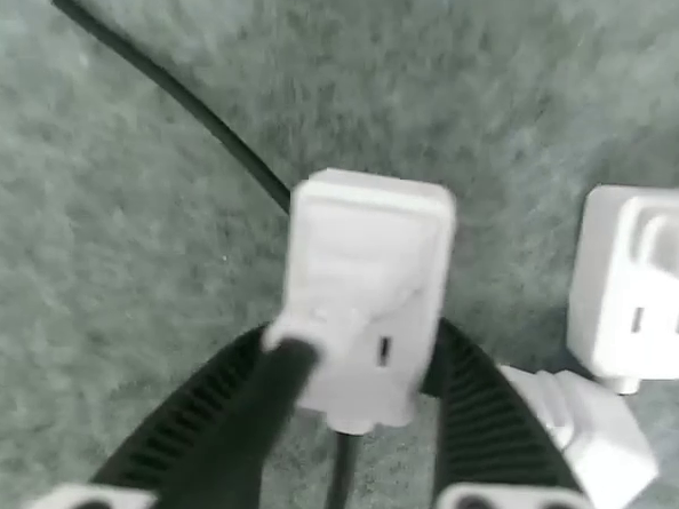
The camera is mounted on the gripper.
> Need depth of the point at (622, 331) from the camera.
5.1 in
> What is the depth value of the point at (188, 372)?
5.9 in
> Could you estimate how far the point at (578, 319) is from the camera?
5.6 in
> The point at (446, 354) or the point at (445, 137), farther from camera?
The point at (445, 137)
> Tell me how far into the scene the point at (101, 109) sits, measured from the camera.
5.3 in
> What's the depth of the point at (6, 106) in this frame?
5.3 in
